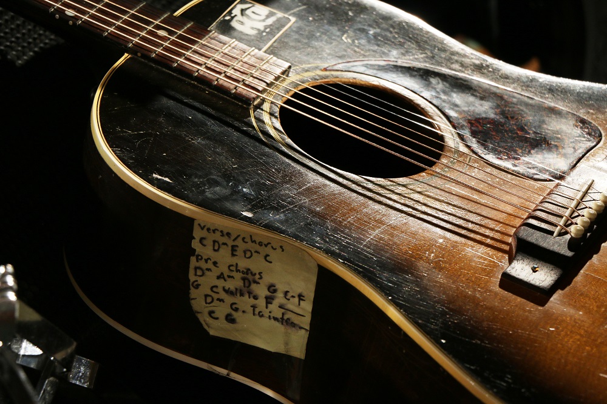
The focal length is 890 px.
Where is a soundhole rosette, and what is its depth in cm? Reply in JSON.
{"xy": [362, 130], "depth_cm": 58.1}
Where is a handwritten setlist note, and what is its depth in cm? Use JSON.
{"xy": [252, 288], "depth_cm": 52.1}
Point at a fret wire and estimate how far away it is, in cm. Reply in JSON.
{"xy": [193, 48], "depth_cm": 57.1}
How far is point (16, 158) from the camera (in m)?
0.677
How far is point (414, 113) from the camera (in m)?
0.578
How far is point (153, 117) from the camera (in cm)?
53.5
